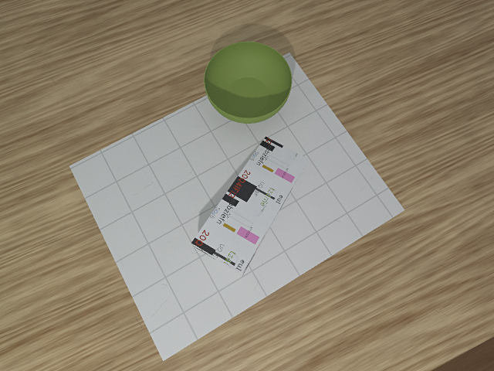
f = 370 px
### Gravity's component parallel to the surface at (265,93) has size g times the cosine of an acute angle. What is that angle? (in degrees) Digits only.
88

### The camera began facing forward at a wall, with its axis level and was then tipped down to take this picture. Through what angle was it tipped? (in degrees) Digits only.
73

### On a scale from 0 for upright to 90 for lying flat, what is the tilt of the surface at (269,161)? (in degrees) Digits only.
75

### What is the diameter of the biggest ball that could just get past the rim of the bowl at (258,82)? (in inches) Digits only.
4.9

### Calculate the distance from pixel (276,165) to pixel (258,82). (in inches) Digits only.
5.7

